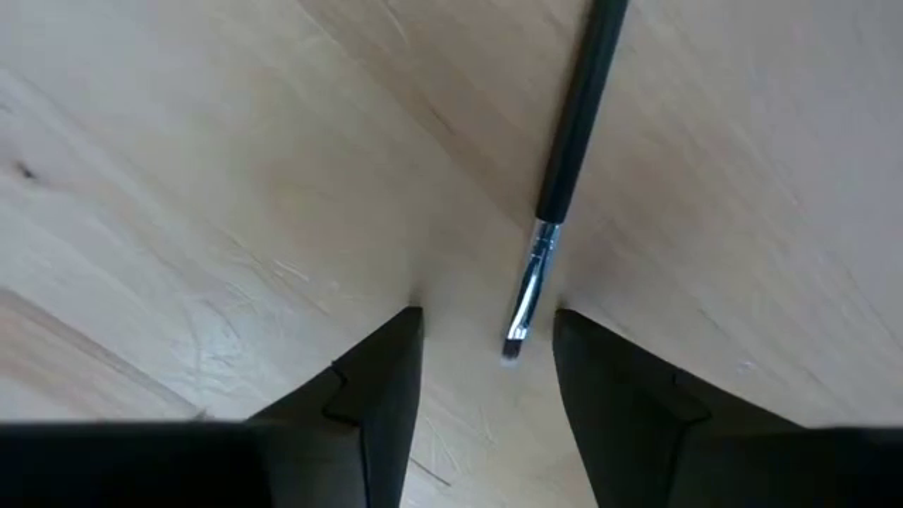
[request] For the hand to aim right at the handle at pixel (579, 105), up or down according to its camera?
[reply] up
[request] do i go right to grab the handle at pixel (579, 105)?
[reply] yes
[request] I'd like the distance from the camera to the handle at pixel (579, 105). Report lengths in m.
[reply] about 0.084 metres
